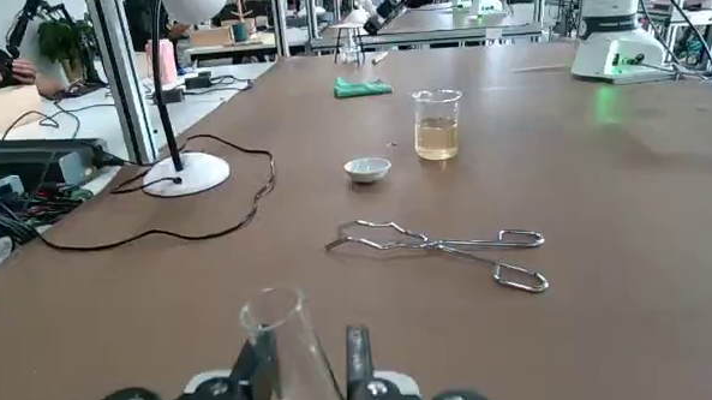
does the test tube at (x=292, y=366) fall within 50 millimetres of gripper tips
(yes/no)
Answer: yes
